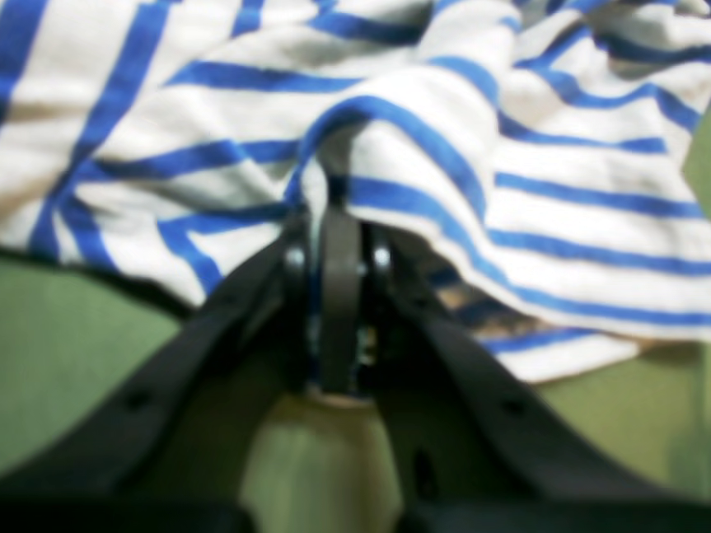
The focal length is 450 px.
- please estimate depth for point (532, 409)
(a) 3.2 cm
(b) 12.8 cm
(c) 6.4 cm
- c
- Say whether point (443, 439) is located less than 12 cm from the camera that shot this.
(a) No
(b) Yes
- b
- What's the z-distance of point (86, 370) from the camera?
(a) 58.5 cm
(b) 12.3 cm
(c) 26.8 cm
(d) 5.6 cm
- b
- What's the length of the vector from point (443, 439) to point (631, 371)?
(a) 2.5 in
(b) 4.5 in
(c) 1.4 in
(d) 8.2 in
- b
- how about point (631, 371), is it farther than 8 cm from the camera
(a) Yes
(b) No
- a
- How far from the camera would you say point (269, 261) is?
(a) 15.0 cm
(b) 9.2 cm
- b
